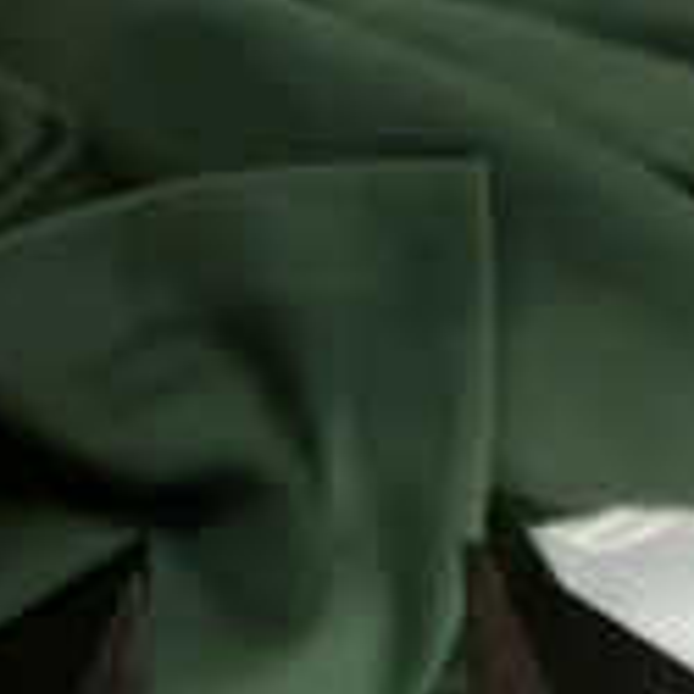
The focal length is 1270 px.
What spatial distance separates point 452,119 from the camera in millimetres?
195

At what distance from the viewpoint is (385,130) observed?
0.194m

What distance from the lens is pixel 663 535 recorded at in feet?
0.855

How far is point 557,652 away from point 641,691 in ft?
0.046

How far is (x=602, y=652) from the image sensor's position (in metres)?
0.152

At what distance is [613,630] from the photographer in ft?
0.525

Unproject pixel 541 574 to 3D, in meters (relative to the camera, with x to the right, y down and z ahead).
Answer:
(0.027, 0.032, 0.181)

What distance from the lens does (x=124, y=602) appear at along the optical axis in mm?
171

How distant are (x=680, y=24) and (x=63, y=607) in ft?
0.470

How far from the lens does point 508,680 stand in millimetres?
172

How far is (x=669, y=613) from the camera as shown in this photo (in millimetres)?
266

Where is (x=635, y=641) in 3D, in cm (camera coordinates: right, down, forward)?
(3.5, 3.6, 15.7)

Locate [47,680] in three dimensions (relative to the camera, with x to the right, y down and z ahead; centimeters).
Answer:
(-3.4, 3.7, 14.2)

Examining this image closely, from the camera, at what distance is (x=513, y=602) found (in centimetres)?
17.0
